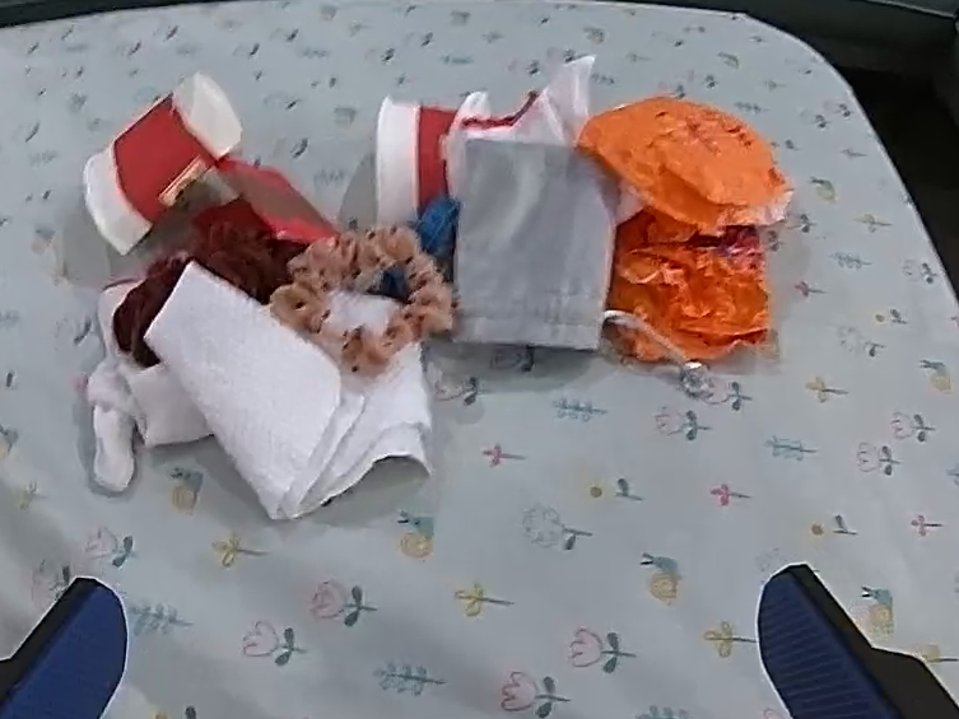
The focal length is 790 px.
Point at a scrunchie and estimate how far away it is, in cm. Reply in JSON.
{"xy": [352, 260], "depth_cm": 34.3}
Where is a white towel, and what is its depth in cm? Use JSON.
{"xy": [302, 425], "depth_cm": 30.1}
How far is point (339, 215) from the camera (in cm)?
40.9
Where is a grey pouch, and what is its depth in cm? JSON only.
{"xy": [535, 230], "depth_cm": 34.5}
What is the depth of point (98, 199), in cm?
37.1
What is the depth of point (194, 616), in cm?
27.9
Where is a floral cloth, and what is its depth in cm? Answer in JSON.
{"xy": [479, 696], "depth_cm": 26.2}
